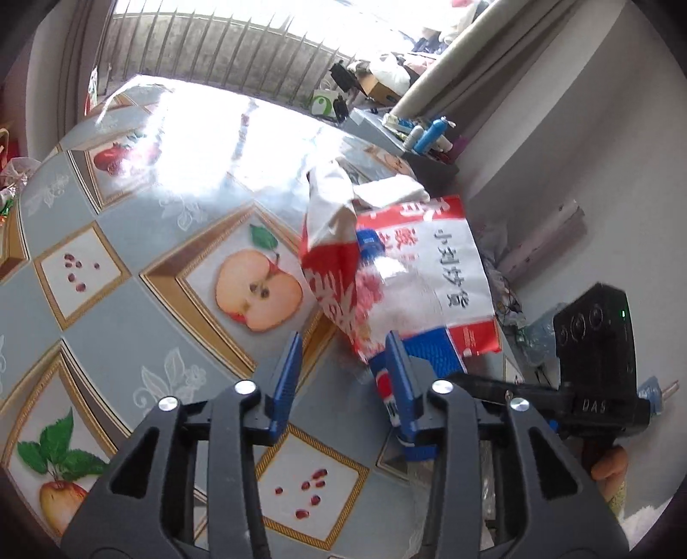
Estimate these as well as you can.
farther from lens, the point at column 165, row 319 or the point at column 558, row 226 - The point at column 558, row 226
the point at column 251, row 128 depth (from camera) - 13.7 in
range the point at column 377, row 499 to the point at column 251, row 128 - 18.4 in
viewer distance to the point at column 260, row 275 - 8.3 in
range to the point at column 377, row 499 - 5.6 in
